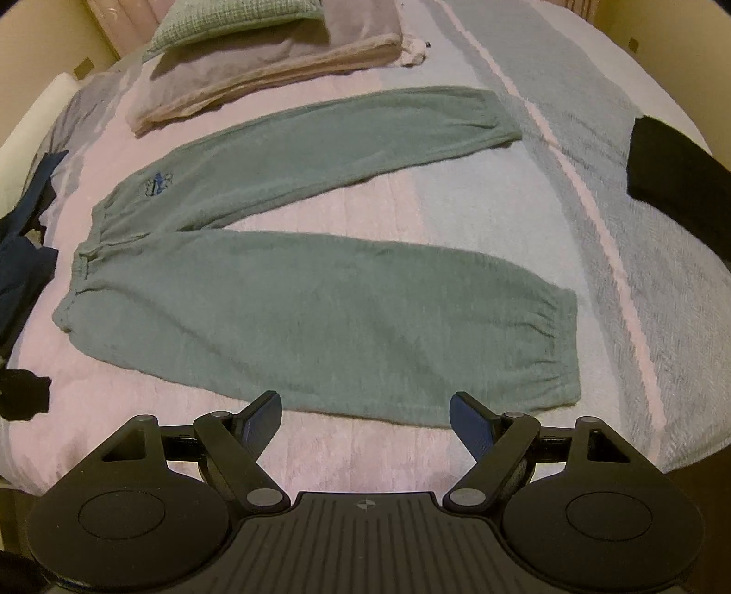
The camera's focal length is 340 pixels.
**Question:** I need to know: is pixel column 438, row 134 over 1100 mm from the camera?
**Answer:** nope

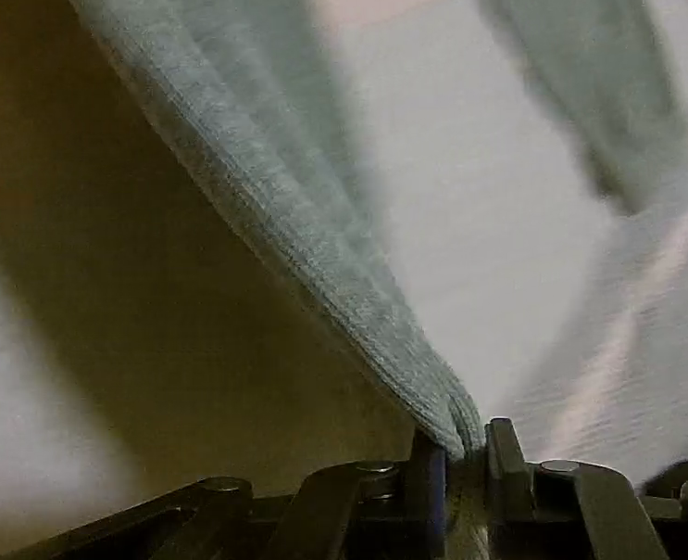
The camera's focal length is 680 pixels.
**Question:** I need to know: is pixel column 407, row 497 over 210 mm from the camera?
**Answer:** nope

